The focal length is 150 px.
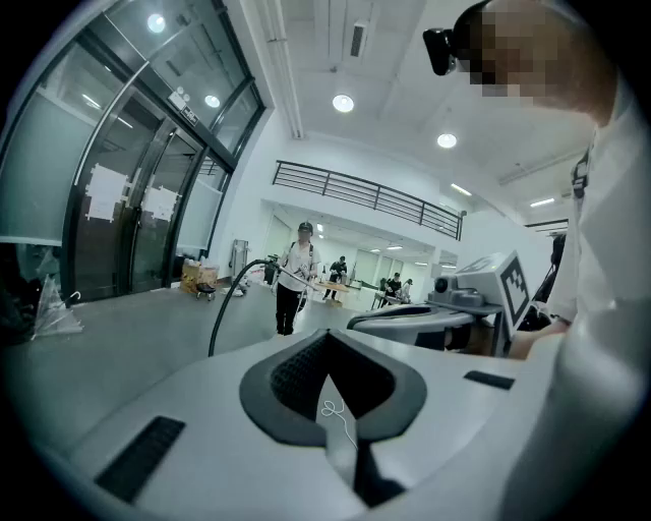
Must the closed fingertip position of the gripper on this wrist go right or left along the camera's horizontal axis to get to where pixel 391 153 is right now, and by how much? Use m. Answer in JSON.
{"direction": "right", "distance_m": 2.122}

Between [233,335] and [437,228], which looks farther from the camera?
[437,228]

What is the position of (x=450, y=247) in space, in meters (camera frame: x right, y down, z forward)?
(4.359, -0.334, 4.566)

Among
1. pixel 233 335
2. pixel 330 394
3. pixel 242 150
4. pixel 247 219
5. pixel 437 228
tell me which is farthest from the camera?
pixel 437 228

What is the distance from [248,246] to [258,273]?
1184 mm

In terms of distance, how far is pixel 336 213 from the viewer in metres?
4.24

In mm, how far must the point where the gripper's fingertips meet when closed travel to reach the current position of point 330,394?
1674

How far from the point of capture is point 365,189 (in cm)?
437.2

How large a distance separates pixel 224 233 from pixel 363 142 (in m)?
4.82

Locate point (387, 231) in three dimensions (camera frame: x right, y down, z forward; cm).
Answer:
(181.7, -77.6, 440.7)

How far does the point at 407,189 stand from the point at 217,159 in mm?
5257

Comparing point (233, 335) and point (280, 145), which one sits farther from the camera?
point (280, 145)

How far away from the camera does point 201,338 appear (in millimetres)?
1338

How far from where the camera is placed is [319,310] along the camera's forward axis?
3.62 metres

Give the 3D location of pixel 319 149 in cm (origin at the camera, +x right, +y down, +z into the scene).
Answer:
(-21.7, -352.2, 438.7)

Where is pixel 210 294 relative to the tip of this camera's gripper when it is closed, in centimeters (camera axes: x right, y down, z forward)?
(-201.3, 59.1, 212.7)

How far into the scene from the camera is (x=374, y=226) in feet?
14.24

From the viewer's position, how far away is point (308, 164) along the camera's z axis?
14.418 ft

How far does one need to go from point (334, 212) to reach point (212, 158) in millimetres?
3187

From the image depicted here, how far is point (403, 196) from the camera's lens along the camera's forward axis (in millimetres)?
4438

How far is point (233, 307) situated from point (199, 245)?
1526mm

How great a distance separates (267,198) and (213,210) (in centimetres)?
171.3

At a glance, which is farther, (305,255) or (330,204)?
(330,204)

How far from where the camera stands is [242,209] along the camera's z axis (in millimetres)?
3384

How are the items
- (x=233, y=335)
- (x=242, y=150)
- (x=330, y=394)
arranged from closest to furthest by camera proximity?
(x=330, y=394)
(x=233, y=335)
(x=242, y=150)

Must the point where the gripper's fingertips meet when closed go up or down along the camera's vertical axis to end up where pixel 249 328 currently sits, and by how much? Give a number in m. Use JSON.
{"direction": "down", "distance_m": 0.984}

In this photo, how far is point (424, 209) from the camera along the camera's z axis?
4.46 meters
